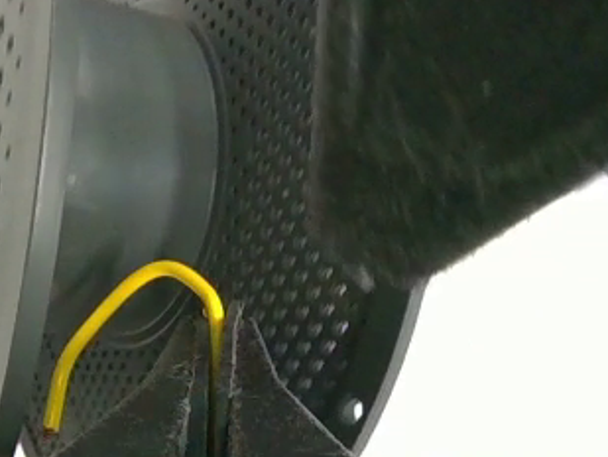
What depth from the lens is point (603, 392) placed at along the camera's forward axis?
1.648 ft

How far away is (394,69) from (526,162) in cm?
1.2

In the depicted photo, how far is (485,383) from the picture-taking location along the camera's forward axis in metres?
0.429

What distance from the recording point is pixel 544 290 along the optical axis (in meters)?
0.497

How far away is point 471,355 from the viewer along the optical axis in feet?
1.408

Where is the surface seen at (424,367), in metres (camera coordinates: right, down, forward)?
(0.061, 0.071, 0.400)

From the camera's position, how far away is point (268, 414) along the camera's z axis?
95 mm

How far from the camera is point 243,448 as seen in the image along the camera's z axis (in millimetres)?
84

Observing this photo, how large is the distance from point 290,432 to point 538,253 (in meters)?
0.443

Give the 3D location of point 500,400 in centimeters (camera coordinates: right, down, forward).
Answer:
(10.8, 9.5, 43.2)

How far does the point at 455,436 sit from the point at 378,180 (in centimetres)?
36.0

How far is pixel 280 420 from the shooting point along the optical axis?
94 mm

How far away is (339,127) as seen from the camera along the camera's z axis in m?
0.063

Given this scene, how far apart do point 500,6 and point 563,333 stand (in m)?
0.473

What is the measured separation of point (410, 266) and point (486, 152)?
0.013m

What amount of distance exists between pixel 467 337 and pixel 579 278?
134mm

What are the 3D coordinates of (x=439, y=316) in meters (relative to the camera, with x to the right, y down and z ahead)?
(0.073, 0.047, 0.422)

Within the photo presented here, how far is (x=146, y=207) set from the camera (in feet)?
0.490
